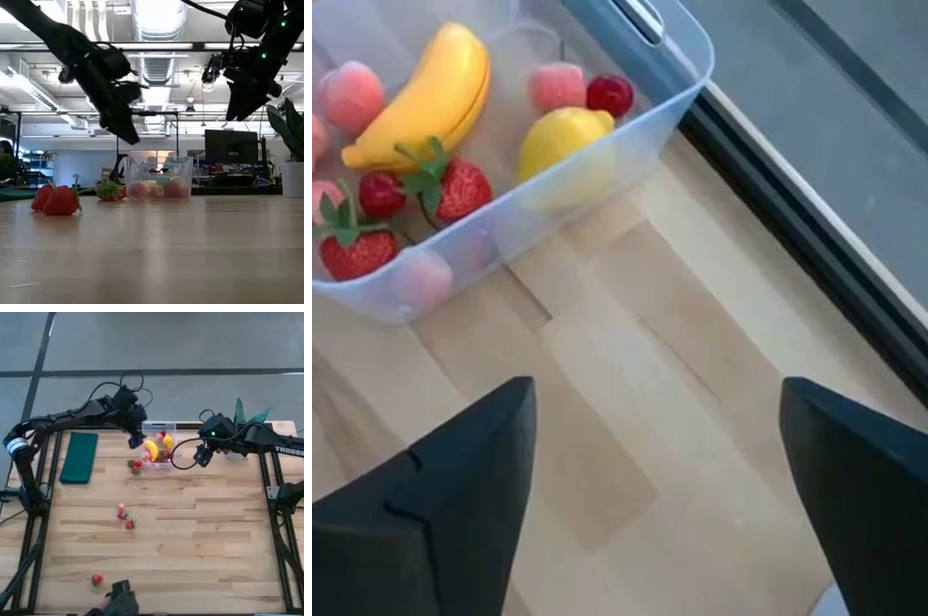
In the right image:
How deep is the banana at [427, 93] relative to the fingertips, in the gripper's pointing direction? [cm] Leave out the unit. 18.7
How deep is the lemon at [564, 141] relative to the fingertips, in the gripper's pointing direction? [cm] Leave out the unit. 17.6
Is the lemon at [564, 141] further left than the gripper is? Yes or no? Yes.
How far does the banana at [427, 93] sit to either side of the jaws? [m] left 0.105
